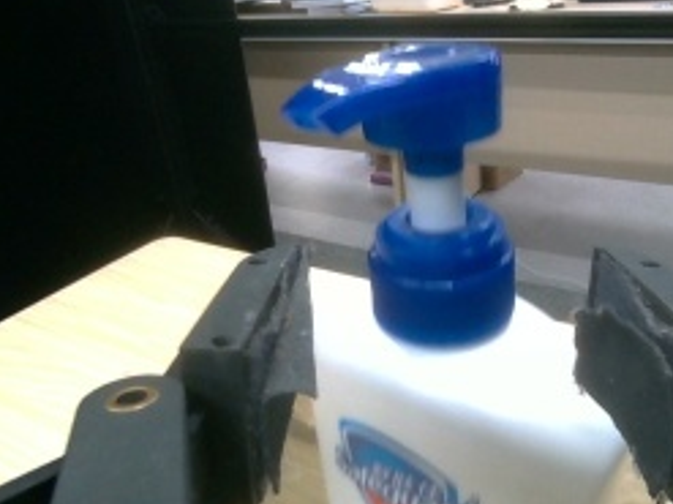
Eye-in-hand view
Q1. For this image, determine the depth of the bottle at x=456, y=464. I need it in feet.
A1. 0.5 feet.

Q2. am i right that point x=508, y=96 is further from camera than point x=625, y=306
A2. Yes.

Q3. From this vantage point, how far off is point x=175, y=230 in feet?
A3. 5.5 feet.

Q4. What is the Euclidean distance between point x=331, y=205 and the bottle at x=456, y=464 in feet?
A4. 7.6 feet.

Q5. Is it point x=331, y=205 or point x=666, y=341 that's closer to the camera?
A5. Point x=666, y=341.

Q6. Let me know the depth of point x=28, y=172. I need it in feet.
A6. 4.6 feet.

